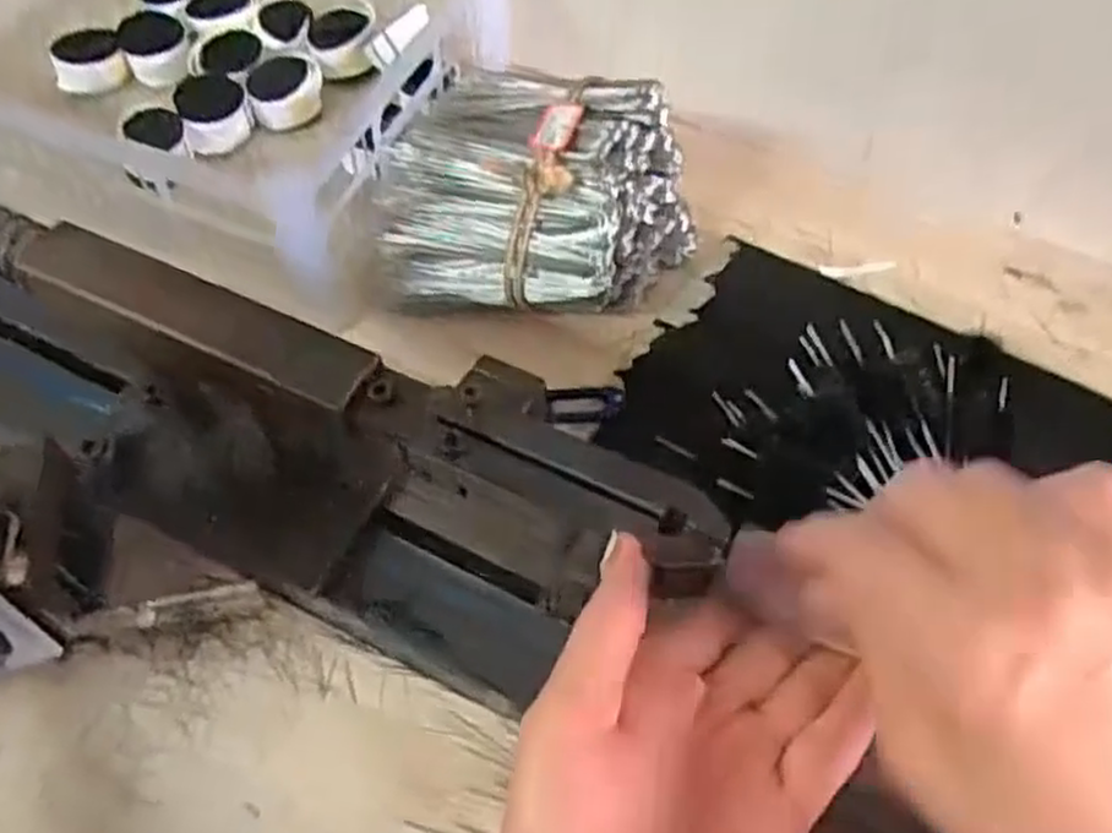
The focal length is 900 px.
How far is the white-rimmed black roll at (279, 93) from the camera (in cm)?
65.0
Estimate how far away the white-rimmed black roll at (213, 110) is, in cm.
63.6
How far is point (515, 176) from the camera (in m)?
0.51
